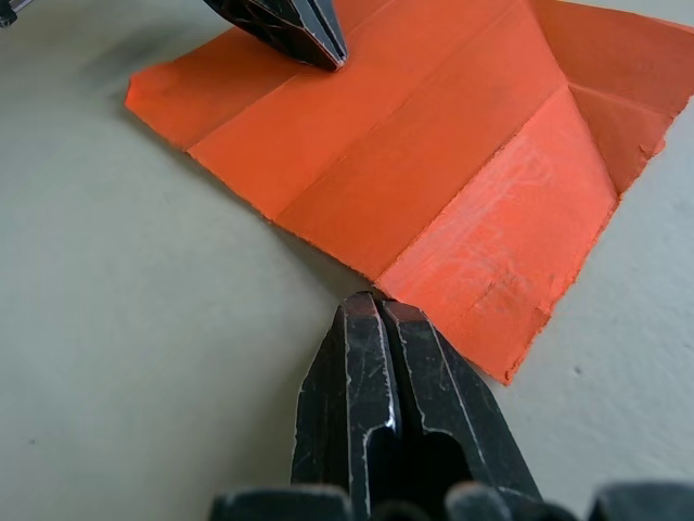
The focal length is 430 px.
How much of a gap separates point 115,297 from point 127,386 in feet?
0.084

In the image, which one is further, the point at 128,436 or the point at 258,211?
the point at 258,211

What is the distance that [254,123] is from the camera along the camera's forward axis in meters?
0.137

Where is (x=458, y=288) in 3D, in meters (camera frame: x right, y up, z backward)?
(0.026, -0.007, -0.102)

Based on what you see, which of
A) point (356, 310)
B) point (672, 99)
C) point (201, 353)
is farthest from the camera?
point (672, 99)

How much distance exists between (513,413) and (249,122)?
113mm

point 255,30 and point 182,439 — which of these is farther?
point 255,30

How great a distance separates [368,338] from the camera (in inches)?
2.85

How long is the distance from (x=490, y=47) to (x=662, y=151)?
0.067 metres

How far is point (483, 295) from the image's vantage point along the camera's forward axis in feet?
0.330

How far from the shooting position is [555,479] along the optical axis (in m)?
0.084

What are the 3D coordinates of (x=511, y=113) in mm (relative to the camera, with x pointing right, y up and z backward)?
(50, 44, -129)

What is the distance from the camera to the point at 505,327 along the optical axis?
3.79 inches

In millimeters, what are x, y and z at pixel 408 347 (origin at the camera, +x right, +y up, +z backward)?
(10, -15, -70)

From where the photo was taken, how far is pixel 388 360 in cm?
6.9

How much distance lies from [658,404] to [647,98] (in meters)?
0.098

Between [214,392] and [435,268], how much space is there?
0.196 ft

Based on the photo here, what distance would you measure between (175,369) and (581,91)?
0.146 metres

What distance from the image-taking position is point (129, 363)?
0.334ft

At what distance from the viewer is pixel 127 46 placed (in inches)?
6.80

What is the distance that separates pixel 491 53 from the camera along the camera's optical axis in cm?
15.0

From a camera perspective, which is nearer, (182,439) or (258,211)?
(182,439)

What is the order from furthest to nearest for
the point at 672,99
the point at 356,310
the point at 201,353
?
1. the point at 672,99
2. the point at 201,353
3. the point at 356,310
